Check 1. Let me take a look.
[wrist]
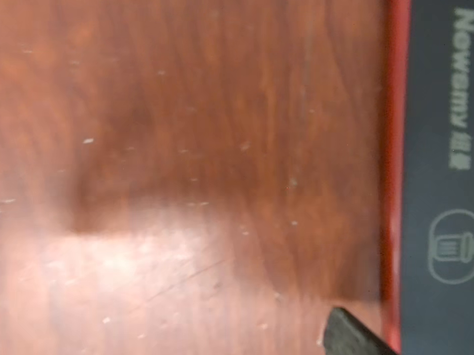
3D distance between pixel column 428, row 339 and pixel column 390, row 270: 0.025 m
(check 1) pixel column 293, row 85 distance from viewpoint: 0.095 m
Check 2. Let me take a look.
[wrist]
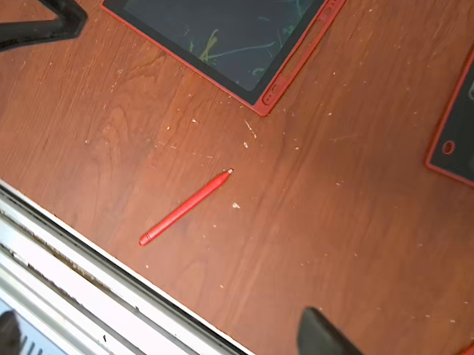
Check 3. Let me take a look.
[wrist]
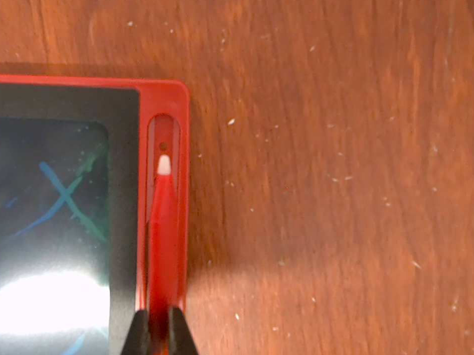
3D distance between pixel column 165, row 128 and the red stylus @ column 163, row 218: 0.025 m
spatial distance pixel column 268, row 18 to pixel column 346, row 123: 0.039 m
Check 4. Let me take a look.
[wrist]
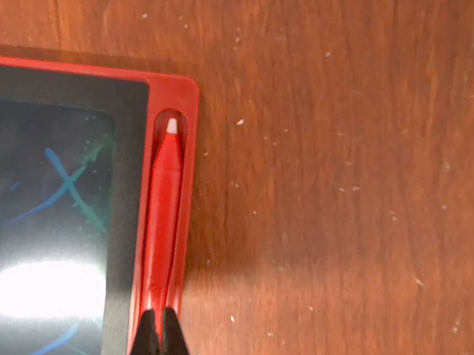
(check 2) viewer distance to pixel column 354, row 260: 0.329 m
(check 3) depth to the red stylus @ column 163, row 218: 0.097 m
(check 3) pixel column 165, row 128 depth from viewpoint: 0.099 m
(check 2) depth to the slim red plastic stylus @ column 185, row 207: 0.334 m
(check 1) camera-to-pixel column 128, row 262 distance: 0.112 m
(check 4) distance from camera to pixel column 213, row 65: 0.098 m
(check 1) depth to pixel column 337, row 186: 0.105 m
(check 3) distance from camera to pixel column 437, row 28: 0.111 m
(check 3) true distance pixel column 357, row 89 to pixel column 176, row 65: 0.055 m
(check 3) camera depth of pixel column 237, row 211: 0.112 m
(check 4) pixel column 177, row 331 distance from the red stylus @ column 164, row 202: 0.033 m
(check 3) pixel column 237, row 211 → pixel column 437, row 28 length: 0.078 m
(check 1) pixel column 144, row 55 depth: 0.091 m
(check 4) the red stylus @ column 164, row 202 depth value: 0.102 m
